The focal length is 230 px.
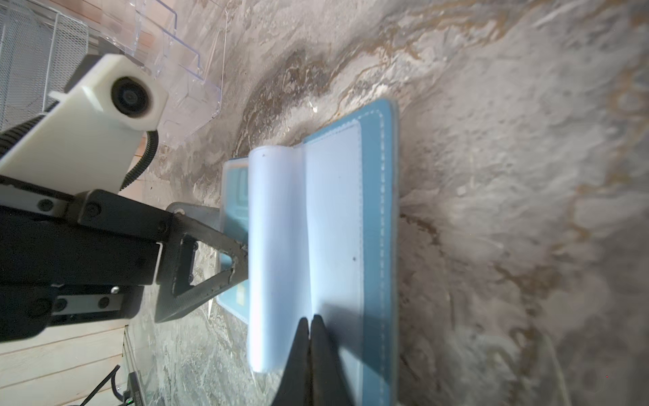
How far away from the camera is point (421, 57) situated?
0.283ft

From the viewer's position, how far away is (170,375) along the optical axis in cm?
28.6

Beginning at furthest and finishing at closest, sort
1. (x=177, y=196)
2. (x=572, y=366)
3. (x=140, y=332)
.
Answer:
(x=140, y=332), (x=177, y=196), (x=572, y=366)

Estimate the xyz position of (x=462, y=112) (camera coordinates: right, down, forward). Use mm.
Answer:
(51, -27, 75)

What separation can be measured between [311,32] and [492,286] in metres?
0.14

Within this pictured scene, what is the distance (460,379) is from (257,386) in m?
0.13

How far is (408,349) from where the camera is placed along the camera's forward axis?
81 mm

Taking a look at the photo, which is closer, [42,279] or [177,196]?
[42,279]

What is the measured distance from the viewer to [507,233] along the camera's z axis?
0.211ft

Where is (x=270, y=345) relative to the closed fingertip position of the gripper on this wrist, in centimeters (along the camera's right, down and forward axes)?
(-1.6, 1.0, 0.5)

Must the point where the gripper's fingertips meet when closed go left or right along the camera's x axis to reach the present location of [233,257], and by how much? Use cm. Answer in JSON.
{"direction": "left", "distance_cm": 4.3}

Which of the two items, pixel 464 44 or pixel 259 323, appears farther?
pixel 259 323

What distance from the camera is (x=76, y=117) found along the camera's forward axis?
0.12 meters

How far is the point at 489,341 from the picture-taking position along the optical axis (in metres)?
0.07

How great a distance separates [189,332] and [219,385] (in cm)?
8.5

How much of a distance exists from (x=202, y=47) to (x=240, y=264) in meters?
0.29

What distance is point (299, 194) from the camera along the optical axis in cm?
10.5

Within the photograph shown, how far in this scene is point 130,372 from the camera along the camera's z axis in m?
0.51

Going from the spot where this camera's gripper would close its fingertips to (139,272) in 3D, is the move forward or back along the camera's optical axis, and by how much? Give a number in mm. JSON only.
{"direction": "forward", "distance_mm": 53}

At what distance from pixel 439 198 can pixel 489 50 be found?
4.5 centimetres

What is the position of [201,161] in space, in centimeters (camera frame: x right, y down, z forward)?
(-12.3, -4.0, 26.3)

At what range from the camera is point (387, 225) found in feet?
0.26

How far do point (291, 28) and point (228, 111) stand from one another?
0.10 m

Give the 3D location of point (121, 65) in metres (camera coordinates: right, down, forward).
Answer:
(-0.105, -0.070, 0.127)

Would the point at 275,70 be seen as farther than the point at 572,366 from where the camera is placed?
Yes

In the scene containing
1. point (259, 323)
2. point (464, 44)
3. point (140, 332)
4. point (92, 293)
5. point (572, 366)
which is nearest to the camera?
point (572, 366)

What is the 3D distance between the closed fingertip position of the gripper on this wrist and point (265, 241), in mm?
38
